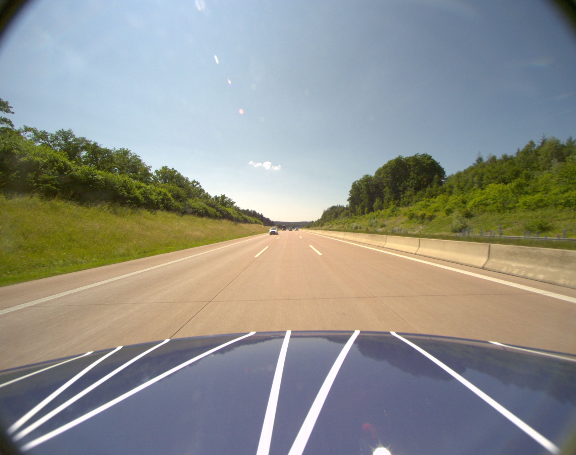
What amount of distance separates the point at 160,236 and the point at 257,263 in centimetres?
1533

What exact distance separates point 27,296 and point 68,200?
19.7m

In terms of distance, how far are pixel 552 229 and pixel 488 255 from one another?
29.6 m

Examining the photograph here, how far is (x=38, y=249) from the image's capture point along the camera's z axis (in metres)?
10.5

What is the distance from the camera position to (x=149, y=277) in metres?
7.35

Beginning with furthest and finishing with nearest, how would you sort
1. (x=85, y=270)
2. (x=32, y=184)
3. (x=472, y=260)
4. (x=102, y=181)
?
(x=102, y=181)
(x=32, y=184)
(x=85, y=270)
(x=472, y=260)

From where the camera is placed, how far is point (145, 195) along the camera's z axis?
28.5 m

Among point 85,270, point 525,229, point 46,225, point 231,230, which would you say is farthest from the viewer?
point 231,230

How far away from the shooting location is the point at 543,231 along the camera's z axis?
24.0m

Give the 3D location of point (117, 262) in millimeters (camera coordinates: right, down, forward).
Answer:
(-9718, 1829, 11466)

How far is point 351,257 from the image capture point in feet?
34.2

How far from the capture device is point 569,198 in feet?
81.5

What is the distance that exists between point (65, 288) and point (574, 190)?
50.5 metres

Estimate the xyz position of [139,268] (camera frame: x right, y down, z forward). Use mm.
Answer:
(-6745, 1755, 9094)

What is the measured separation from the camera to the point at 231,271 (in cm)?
790

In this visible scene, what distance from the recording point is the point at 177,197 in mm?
40211

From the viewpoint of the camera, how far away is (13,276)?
8216 mm

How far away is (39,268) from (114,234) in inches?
281

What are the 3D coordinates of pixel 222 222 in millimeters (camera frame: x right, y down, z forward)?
(-17156, -1891, 52082)

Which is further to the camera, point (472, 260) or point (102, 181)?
point (102, 181)

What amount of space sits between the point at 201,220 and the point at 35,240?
2986 cm

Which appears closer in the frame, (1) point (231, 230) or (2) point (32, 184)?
(2) point (32, 184)

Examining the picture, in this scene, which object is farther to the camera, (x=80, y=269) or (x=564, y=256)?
(x=80, y=269)
